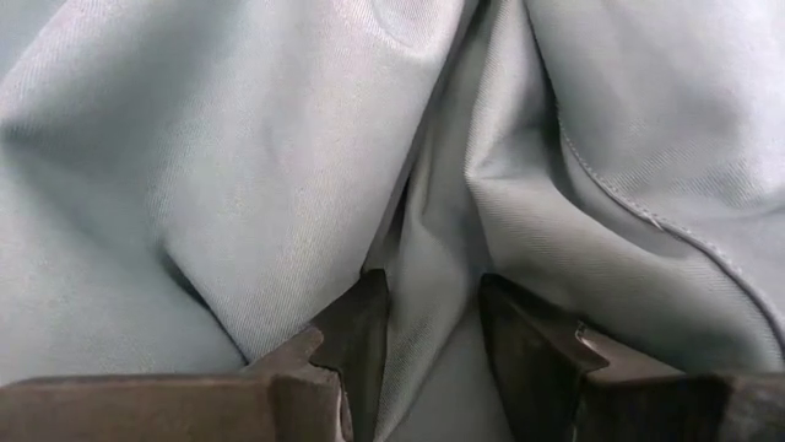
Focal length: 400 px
Operator: Is the garment near (260, 145) positioned to the left or right of the gripper in this frame? Use a full sentence.
Robot: To bring the tool in line with the garment near (260, 145), nudge it left.
Operator: In the wrist camera's image, what's the vertical gap between the garment near (260, 145) and the gripper's pointing direction? Use a full sentence.
Robot: Seen from the wrist camera, the garment near (260, 145) sits off the gripper axis vertically, at 3.9 cm up.
Operator: In this picture, how far from the camera is the garment near (260, 145)? Use a full sentence.
Robot: The range from the camera to the garment near (260, 145) is 10.5 cm.
